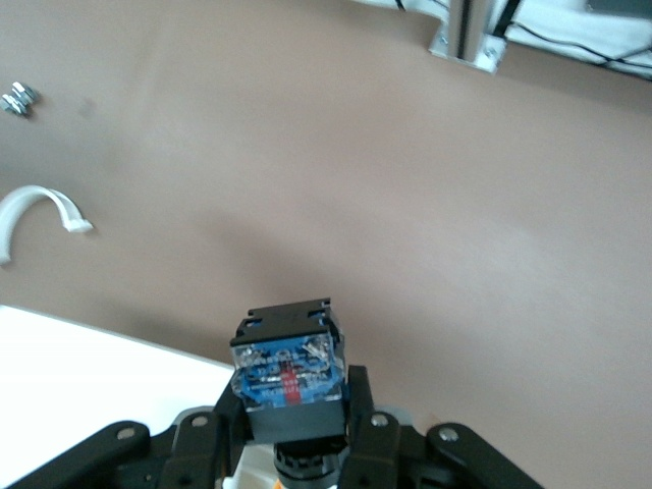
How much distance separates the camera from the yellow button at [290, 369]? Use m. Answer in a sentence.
The z-distance from the camera to the yellow button at [290, 369] is 0.127 metres.

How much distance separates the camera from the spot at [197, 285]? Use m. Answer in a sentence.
The z-distance from the camera to the spot at [197, 285] is 0.558 metres.

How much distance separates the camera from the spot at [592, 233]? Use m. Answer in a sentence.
The z-distance from the camera to the spot at [592, 233] is 0.435 metres.

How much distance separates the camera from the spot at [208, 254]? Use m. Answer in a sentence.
The z-distance from the camera to the spot at [208, 254] is 0.557 metres.

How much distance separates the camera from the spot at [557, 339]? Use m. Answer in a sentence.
The z-distance from the camera to the spot at [557, 339] is 0.434 metres.

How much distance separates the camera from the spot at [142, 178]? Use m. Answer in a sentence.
The z-distance from the camera to the spot at [142, 178] is 0.599 metres.

